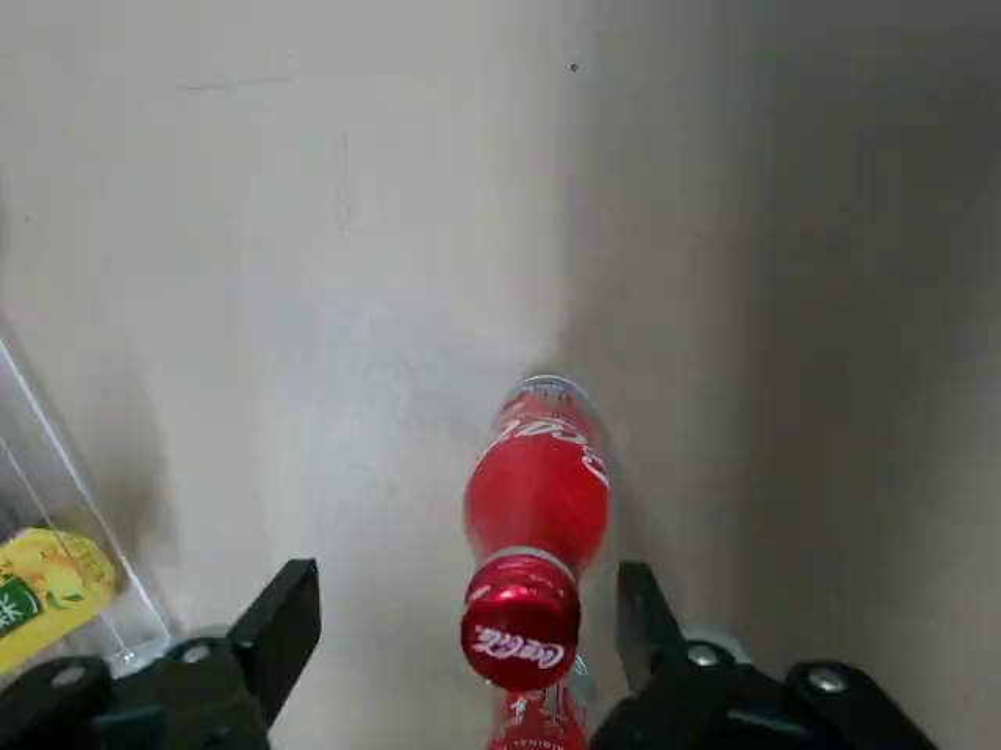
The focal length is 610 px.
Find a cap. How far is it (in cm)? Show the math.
Location: (520, 628)
Edges: (520, 555), (520, 689)
Apparent size = 689 - 555 = 134 px
Real size ≈ 3.0 cm
Depth = focal length · real size / apparent size = 610 · 3.0 / 134 = 13.7 cm
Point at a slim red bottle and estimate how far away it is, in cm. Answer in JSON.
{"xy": [537, 491], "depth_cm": 18.0}
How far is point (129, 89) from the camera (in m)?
0.303
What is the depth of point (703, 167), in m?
0.279
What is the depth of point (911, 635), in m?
0.314
